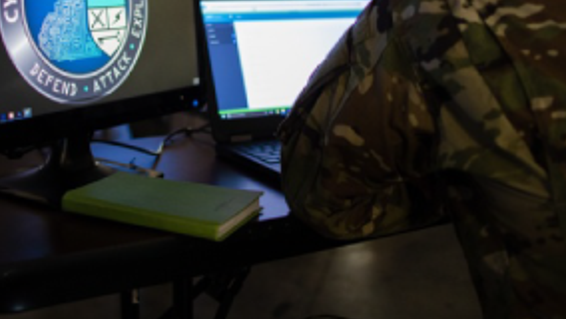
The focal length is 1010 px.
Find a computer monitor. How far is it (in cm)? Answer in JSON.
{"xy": [42, 20], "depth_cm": 142.9}
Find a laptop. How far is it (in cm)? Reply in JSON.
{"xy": [266, 62], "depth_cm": 192.3}
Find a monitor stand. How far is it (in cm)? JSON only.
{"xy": [52, 174], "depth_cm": 153.3}
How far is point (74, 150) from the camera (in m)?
1.557
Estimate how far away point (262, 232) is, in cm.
137.8
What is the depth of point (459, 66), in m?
1.186
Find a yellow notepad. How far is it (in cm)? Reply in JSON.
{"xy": [166, 204], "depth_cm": 136.5}
